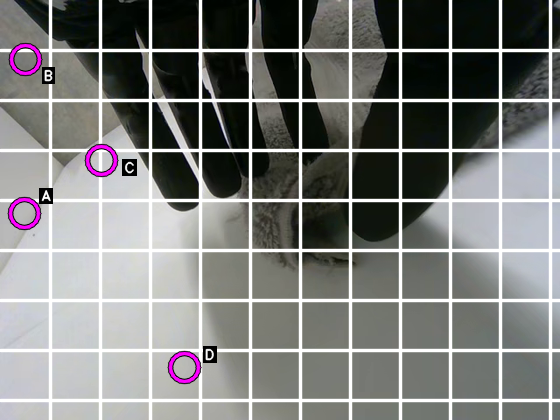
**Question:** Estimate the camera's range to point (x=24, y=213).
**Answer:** 0.465 metres

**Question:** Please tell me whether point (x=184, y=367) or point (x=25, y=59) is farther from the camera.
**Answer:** Point (x=25, y=59)

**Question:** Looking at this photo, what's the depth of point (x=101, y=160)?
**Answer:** 0.501 metres

